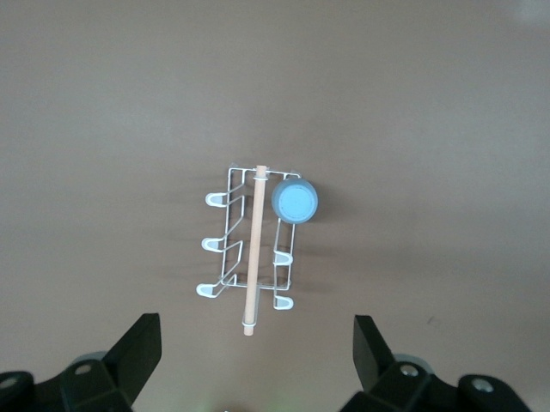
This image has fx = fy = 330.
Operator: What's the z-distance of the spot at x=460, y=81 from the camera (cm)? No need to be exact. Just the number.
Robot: 60
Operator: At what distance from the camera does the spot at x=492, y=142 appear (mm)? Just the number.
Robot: 618
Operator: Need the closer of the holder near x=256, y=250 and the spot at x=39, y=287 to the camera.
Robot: holder near x=256, y=250
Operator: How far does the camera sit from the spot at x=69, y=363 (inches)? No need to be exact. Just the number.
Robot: 27
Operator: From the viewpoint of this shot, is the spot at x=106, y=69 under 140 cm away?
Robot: Yes
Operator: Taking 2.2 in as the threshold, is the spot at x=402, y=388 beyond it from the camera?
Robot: Yes
